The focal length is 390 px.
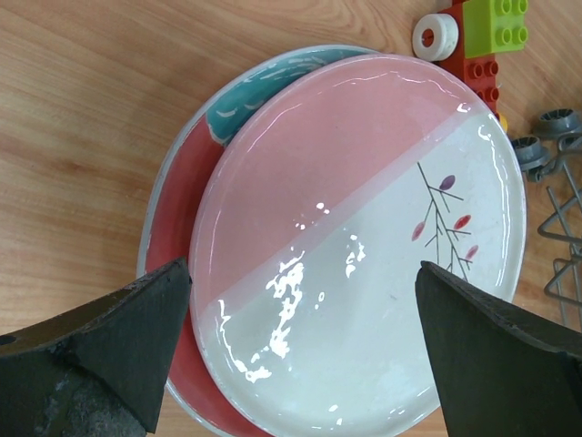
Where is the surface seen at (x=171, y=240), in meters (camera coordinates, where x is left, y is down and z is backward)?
(0.049, 0.009, -0.162)

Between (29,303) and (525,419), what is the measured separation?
18.6 centimetres

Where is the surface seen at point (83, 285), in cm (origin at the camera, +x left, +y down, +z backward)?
(9.4, 3.0, -18.1)

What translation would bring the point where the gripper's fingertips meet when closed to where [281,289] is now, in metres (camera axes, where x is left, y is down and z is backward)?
(0.009, 0.015, -0.039)

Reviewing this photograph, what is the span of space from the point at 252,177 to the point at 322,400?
0.124 metres

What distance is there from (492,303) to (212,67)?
162 millimetres

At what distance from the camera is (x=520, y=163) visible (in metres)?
0.292

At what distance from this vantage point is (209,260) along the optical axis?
16.9 centimetres

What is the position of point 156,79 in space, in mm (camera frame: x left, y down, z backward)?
(61, -64, -183)

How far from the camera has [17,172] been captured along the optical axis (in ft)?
0.535

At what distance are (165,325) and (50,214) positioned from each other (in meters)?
0.086

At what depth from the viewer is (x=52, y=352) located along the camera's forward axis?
0.069m

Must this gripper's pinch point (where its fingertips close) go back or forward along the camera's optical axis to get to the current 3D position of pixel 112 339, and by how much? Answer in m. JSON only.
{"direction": "back", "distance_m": 0.059}

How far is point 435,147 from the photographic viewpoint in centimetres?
21.4

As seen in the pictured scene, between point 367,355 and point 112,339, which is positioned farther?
point 367,355

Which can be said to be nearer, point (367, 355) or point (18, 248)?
point (18, 248)

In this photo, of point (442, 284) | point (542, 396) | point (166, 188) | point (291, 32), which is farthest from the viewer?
point (291, 32)

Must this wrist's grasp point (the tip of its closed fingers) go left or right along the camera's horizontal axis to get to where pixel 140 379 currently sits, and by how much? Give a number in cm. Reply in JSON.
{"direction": "left", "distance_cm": 4.5}

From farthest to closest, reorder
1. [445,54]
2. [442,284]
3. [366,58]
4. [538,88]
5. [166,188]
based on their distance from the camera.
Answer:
[538,88] → [445,54] → [366,58] → [166,188] → [442,284]

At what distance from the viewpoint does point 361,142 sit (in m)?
0.195

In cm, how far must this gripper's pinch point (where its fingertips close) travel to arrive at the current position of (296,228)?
4.1

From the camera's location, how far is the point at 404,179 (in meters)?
0.209

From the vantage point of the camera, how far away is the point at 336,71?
0.589 feet

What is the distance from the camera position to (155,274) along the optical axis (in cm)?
12.4

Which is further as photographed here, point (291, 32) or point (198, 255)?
point (291, 32)

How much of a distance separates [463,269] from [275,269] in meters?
0.124
